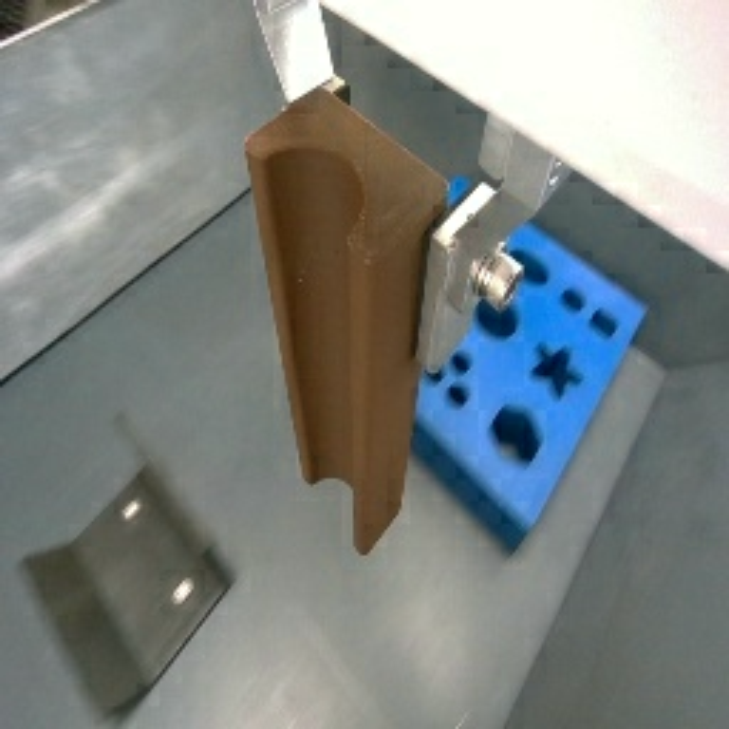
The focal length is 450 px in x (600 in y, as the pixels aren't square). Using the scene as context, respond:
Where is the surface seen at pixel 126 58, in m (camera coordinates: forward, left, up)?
(0.507, 0.264, 0.265)

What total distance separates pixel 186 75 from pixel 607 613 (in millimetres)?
606

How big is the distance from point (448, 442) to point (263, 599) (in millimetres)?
181

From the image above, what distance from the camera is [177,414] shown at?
1.438ft

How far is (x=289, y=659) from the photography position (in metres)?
0.345

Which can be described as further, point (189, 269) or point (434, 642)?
point (189, 269)

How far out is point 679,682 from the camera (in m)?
0.275

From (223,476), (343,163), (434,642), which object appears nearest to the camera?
(343,163)

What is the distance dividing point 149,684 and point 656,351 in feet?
1.732

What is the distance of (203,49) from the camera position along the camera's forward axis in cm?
55.2

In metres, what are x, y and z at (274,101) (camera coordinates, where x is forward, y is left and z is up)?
(0.600, 0.110, 0.269)

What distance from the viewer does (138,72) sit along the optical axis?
1.685ft

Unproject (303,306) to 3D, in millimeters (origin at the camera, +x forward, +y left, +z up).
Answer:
(160, 19, 16)

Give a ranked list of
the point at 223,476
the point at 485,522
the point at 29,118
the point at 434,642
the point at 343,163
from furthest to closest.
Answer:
the point at 29,118, the point at 223,476, the point at 485,522, the point at 434,642, the point at 343,163

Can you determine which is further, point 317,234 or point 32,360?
point 32,360

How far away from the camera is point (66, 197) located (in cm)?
47.6

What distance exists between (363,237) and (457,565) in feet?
1.055

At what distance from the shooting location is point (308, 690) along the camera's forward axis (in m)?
0.336

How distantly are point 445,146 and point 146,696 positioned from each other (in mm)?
521

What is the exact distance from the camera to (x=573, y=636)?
13.15 inches

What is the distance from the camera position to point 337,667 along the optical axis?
343mm

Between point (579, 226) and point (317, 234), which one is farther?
point (579, 226)

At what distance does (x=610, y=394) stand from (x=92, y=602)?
49.8cm
